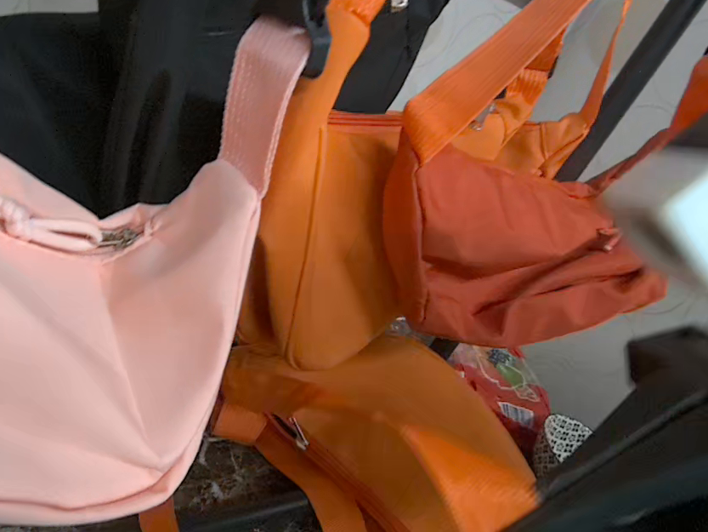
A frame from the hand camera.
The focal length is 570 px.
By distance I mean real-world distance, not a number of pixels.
**Question:** So how far is the point at <137, 188> from the point at <671, 191>?
**Answer:** 8.3 in

**Question:** Work out how far the point at <480, 54> is from the camera's viewpoint.
**Answer:** 14.0 in

**Question:** Depth estimate for the point at <223, 197>, please.
**Answer:** 9.0 in

**Question:** What's the distance to the point at <320, 311> from the camera position?
**Answer:** 13.8 in

**Question:** I'd like the distance from the camera to the point at <627, 459>.
**Answer:** 7.5 in

**Question:** How far does the camera sit from the point at <137, 188>?
**Answer:** 10.3 in

**Question:** What is the depth value of the point at <671, 191>?
**Answer:** 6.5 in

